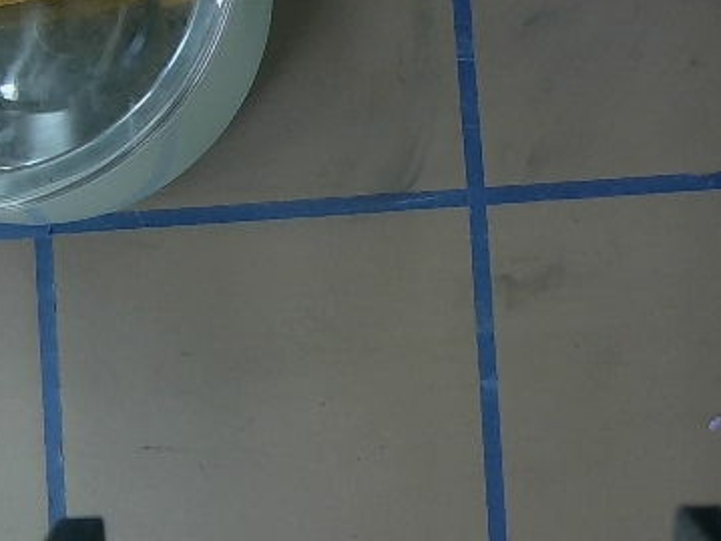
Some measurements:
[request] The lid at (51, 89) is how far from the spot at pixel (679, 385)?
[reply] 36.9 centimeters
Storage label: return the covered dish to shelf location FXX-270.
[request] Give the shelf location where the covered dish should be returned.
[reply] FXX-270
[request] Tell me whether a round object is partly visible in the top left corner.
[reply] Yes, part of a round object is visible in the top left corner.
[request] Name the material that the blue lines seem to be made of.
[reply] Blue adhesive tape
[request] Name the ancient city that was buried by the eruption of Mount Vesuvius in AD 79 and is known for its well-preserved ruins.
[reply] The city was Pompeii.
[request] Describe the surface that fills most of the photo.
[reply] A flat, brownish-grey surface divided into a grid
